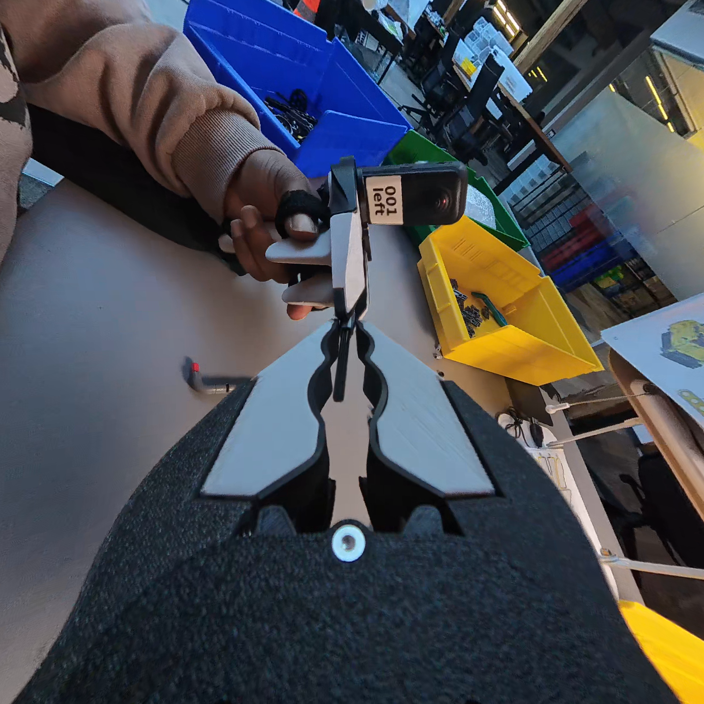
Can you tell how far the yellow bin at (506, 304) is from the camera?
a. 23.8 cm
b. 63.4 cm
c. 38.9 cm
b.
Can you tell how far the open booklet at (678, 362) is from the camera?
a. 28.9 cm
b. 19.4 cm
a.
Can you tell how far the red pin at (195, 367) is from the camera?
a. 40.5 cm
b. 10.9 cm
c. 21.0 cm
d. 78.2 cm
c.
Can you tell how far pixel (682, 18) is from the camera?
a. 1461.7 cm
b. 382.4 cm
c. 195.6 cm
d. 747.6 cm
b.
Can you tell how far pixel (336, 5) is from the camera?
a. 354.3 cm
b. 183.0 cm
b.
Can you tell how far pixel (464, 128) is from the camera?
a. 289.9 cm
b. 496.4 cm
a.
